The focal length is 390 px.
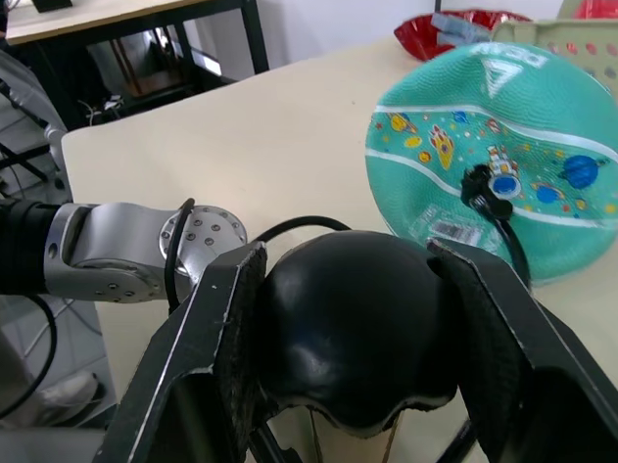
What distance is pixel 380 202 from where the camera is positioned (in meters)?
0.286

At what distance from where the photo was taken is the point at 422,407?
7.2 cm

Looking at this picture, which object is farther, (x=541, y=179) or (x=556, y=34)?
(x=556, y=34)

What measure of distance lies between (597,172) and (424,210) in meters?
0.098

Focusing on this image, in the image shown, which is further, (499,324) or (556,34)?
(556,34)

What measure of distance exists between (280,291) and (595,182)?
210mm

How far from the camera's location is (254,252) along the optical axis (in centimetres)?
9.0

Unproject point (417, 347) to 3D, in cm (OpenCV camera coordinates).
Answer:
(2.0, 2.1, 6.9)

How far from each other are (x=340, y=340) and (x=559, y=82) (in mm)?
225

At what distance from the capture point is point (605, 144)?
20.4 cm

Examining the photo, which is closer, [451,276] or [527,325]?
[527,325]

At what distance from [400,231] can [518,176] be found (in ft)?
0.269

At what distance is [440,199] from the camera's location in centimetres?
25.9

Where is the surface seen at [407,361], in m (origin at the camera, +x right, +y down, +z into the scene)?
(0.018, 0.023, 0.068)

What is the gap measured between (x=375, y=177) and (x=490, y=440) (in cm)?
23.6

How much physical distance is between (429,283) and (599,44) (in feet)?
1.472

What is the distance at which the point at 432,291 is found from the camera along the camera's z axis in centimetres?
7.6

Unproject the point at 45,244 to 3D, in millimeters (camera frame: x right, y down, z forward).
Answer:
(-162, 8, 234)

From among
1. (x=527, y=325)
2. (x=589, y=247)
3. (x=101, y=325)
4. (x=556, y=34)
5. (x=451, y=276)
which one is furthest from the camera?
(x=556, y=34)

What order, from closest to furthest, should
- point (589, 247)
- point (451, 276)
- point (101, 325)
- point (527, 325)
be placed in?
point (527, 325) < point (451, 276) < point (589, 247) < point (101, 325)

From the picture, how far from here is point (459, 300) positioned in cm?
7.7

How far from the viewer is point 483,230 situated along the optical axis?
0.239 m

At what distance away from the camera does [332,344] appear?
69mm
